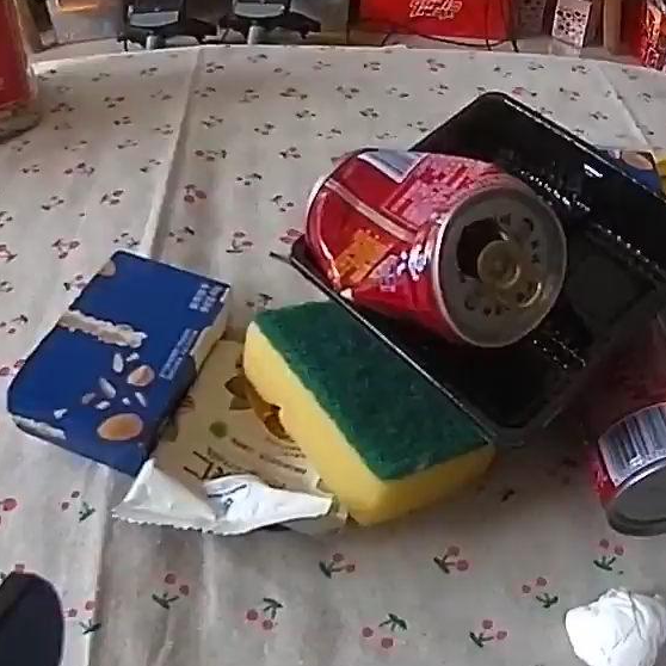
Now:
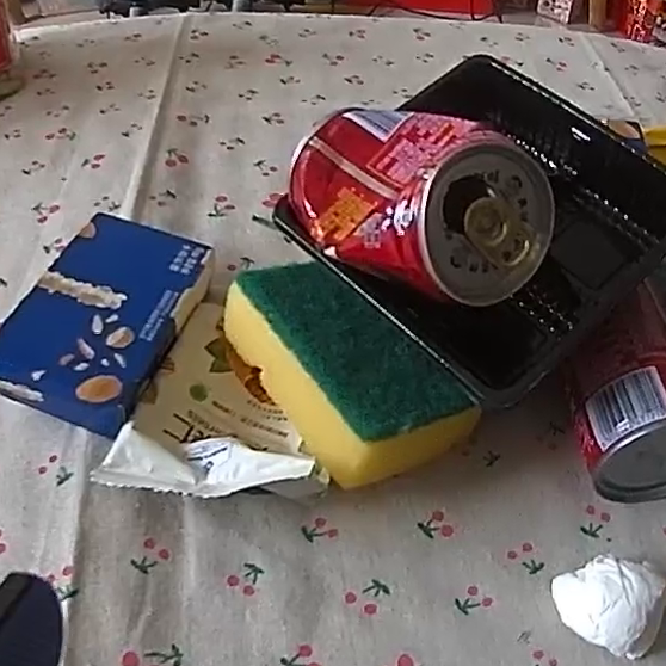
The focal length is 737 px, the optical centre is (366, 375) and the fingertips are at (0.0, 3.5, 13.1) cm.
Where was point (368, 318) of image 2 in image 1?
[383, 357]
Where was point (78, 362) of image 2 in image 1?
[99, 400]
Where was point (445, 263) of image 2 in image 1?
[459, 306]
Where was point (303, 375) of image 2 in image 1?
[321, 414]
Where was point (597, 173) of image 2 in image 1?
[609, 210]
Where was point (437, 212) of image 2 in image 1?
[451, 257]
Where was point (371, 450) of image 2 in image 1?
[387, 488]
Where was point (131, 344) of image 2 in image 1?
[152, 382]
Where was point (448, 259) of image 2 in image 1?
[461, 302]
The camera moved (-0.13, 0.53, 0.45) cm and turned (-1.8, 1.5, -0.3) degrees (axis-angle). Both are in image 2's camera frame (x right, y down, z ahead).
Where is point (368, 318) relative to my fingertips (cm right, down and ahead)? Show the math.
In image 1: (383, 357)
Lens distortion: small
With the camera's turn undone = (383, 357) rotated by (1.8, -1.5, 0.3) degrees = (364, 334)
Shift in y = 334 - 318 = 16 px
Pixels from centre = 334 - 375 = -41 px
Depth = (focal length · move down - pixels from centre · move ahead) / shift = (737 · 0.53 - (-41) · 0.45) / 16 = (390.61 - (-18.45)) / 16 = 409.06 / 16 = 25.6 cm
Right of the camera = (x - centre x) · depth / focal length = (368 - 366) · 25.6 / 737 = 0.1 cm
Down from the camera = (y - centre y) · depth / focal length = (318 - 375) · 25.6 / 737 = -2.0 cm
From the fingertips = (right, down, depth) - fingertips = (0.1, -2.0, 25.6) - (0.0, 3.5, 13.1) = (0.1, -5.5, 12.5) cm
Between the fingers? no
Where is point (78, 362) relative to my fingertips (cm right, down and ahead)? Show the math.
In image 1: (99, 400)
Lens distortion: too large to triangulate
Depth by eye ≈ 24.8 cm
Right of the camera ≈ -10.3 cm
Down from the camera ≈ -0.5 cm
From the fingertips = (right, down, depth) - fingertips = (-10.3, -0.5, 24.8) - (0.0, 3.5, 13.1) = (-10.3, -4.0, 11.7) cm
Between the fingers? no
